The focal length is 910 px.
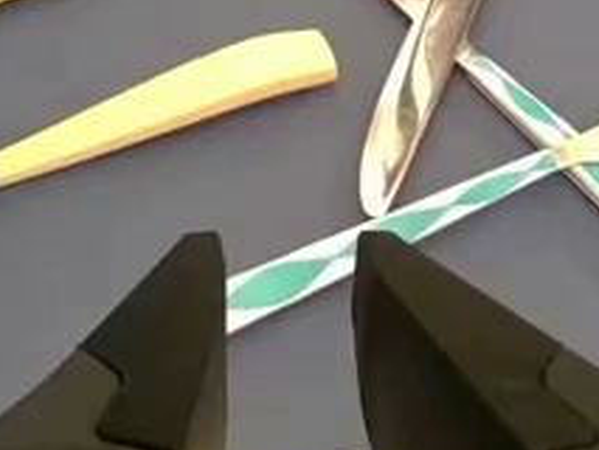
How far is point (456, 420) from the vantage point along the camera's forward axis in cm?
7.7

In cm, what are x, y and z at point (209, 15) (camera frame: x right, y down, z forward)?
(-3.0, -6.8, 29.4)

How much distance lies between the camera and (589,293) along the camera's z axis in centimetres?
25.7

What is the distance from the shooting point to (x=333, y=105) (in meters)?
0.280

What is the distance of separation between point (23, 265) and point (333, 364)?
9.3 cm

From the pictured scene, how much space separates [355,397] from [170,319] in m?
0.171

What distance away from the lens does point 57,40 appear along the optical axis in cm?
29.2

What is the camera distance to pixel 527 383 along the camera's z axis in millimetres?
73

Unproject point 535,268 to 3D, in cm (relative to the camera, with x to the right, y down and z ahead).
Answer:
(6.3, 1.1, 25.9)

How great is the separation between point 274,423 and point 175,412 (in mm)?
183

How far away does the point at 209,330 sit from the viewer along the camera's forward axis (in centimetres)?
8.1

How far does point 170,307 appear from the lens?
0.084 meters

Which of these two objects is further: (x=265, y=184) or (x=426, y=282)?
(x=265, y=184)

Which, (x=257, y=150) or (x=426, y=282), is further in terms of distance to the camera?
(x=257, y=150)

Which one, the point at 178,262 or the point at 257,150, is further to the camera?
the point at 257,150

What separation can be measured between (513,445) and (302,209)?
0.202 m

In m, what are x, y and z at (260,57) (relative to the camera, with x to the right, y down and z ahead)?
(-0.012, -0.051, 0.276)

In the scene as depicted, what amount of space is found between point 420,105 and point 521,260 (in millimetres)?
53

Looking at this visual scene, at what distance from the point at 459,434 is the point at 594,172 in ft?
0.662

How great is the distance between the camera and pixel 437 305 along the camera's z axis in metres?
0.088

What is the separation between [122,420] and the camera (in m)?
0.065
